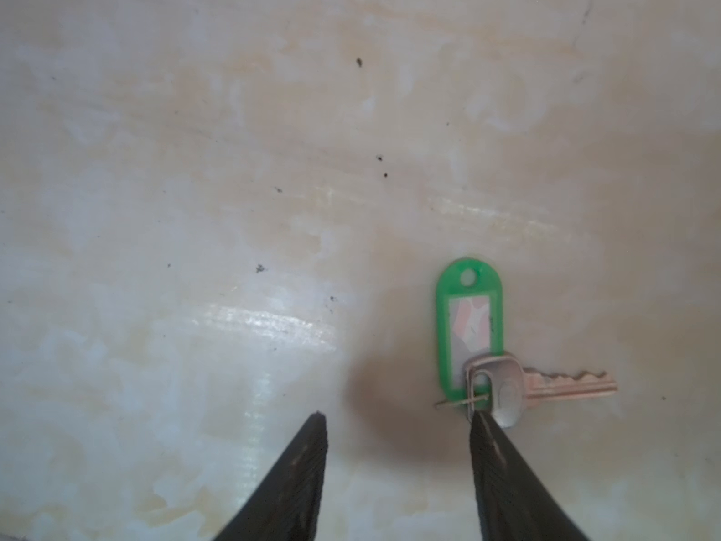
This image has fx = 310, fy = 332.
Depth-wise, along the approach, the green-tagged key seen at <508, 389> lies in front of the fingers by 1.4cm.
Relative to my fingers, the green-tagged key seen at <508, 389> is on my right.
